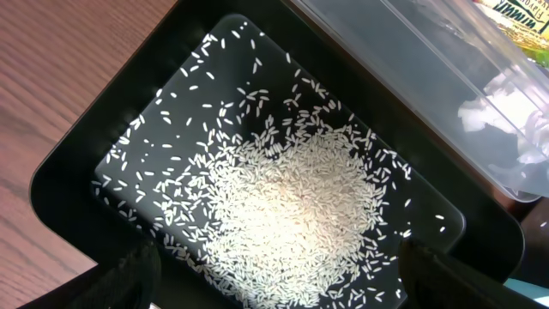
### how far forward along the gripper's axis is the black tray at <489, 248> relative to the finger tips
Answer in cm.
Something like 7.9 centimeters.

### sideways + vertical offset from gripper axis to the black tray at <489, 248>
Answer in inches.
Go 6.1 inches right and 3.0 inches down.

